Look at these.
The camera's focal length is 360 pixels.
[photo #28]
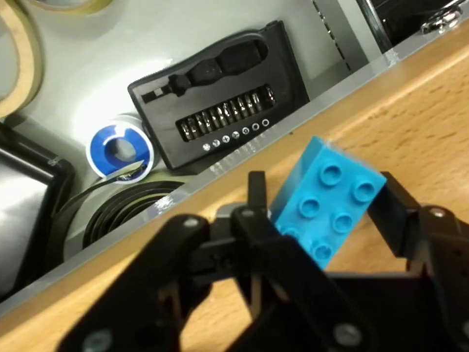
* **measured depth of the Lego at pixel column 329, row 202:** 14.7 centimeters
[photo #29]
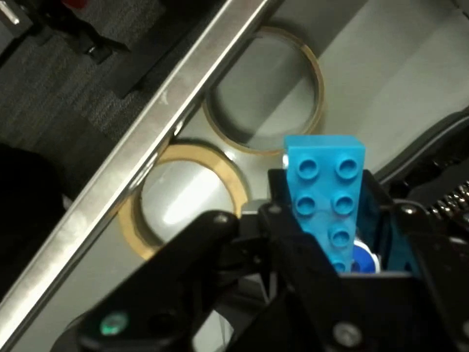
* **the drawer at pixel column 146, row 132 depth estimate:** 19.8 centimeters
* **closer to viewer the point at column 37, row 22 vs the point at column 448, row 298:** the point at column 448, row 298
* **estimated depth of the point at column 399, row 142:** 26.0 centimeters
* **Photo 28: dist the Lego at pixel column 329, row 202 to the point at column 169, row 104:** 18.8 centimeters
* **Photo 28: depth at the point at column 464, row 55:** 16.8 centimeters
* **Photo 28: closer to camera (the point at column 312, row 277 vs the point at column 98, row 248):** the point at column 312, row 277
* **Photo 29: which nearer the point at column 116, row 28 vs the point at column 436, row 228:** the point at column 436, row 228
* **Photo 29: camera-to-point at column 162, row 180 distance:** 28.8 centimeters
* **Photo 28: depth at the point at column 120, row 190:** 35.6 centimeters
